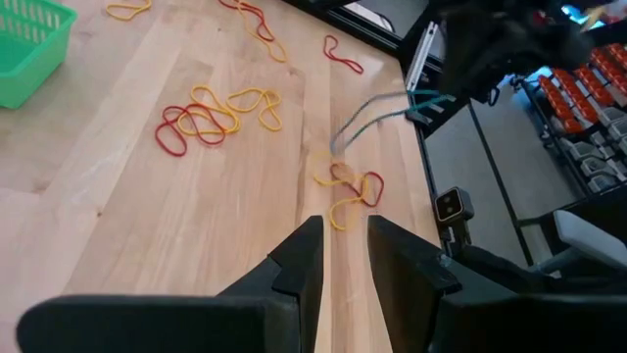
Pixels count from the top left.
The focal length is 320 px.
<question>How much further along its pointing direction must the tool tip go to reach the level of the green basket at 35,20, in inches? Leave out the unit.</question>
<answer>10.0</answer>
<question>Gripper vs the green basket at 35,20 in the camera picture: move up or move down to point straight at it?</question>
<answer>up</answer>
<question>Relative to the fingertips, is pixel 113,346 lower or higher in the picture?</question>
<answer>lower</answer>
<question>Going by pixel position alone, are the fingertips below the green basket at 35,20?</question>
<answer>yes</answer>
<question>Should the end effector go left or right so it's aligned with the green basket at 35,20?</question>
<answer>left</answer>
